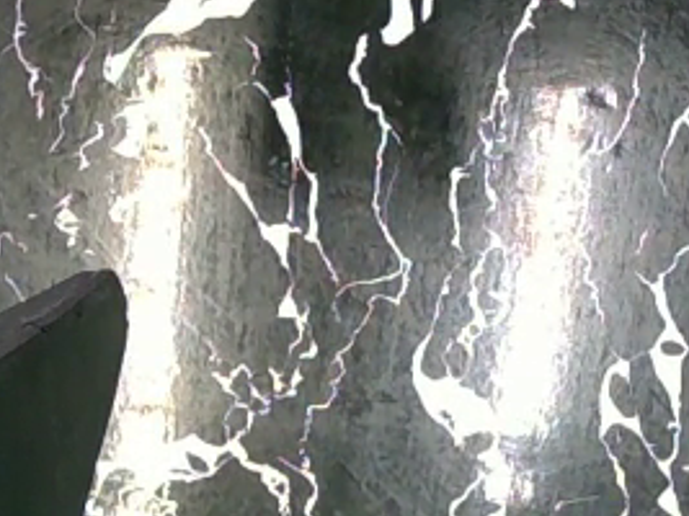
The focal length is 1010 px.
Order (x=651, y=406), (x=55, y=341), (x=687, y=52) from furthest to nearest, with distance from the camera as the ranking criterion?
(x=651, y=406), (x=687, y=52), (x=55, y=341)

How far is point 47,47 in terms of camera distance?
0.869ft

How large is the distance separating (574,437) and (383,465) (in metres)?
0.056

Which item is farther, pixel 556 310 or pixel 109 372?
pixel 556 310

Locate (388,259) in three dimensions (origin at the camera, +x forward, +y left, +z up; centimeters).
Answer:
(27.9, -1.2, 0.0)

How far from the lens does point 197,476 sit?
0.970ft

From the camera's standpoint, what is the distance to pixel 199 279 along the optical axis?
0.281 meters

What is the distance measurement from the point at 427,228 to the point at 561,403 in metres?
0.065

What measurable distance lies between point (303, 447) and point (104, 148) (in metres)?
0.100

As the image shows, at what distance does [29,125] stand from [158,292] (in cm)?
5.6

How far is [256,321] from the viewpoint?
28.4 centimetres

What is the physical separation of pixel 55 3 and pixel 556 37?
131mm

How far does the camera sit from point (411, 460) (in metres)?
0.294

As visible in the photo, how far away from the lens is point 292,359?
0.939 ft

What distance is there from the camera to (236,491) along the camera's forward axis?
297mm

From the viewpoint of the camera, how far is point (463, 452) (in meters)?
0.293

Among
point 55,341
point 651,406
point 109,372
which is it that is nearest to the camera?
point 55,341

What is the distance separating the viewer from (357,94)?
26.7 centimetres

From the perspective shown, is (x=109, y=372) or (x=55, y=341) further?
(x=109, y=372)

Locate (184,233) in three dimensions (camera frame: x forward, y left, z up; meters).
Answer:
(0.277, 0.043, 0.007)

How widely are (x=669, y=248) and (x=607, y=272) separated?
0.061ft

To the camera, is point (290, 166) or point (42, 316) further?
point (290, 166)

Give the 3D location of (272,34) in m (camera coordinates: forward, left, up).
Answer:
(0.263, 0.019, 0.059)
